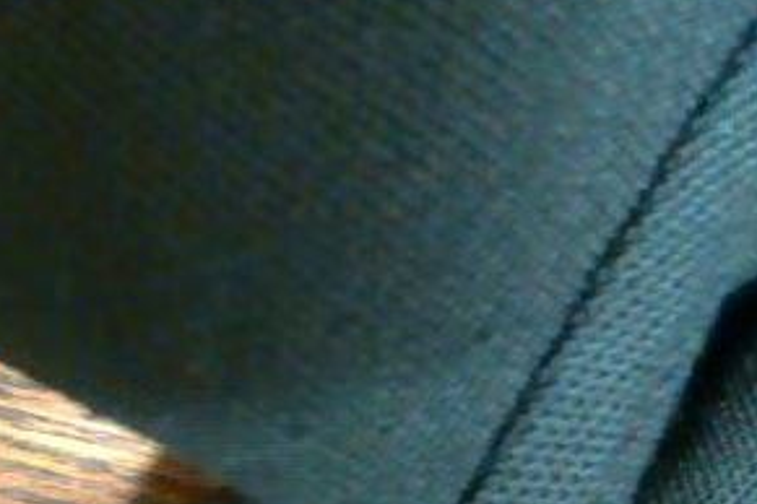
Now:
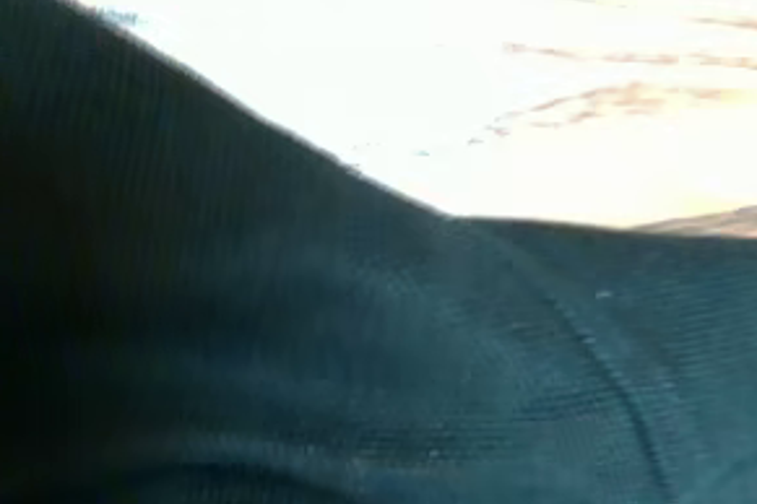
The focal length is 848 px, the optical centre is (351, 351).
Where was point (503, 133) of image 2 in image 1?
out of view
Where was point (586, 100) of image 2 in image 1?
out of view
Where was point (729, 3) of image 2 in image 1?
out of view
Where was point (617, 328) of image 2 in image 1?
out of view
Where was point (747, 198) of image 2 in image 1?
out of view
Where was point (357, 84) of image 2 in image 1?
out of view
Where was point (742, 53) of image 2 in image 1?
out of view
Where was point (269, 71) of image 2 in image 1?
out of view
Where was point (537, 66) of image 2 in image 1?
out of view
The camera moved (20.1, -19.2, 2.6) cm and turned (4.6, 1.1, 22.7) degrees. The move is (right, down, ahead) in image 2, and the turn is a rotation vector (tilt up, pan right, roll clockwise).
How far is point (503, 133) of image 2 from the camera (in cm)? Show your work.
Same point in image 1: out of view, so can't triangulate
Depth by eye ≈ 10.7 cm
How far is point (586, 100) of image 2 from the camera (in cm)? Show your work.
Same point in image 1: out of view, so can't triangulate
Depth by eye ≈ 11.1 cm
